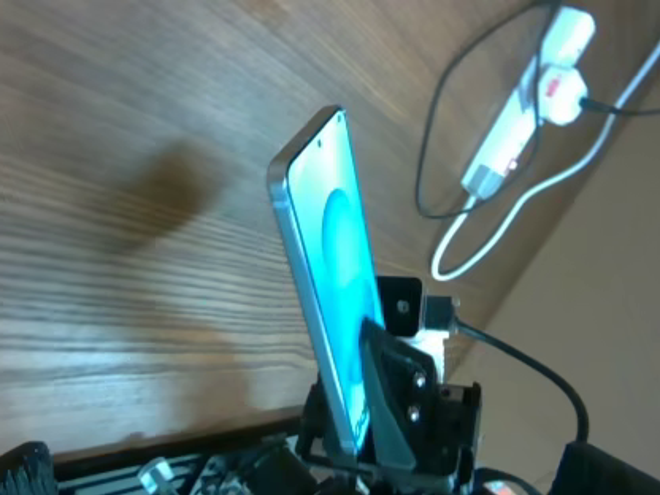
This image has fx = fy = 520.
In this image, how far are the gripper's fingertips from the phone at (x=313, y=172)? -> 11.9 cm
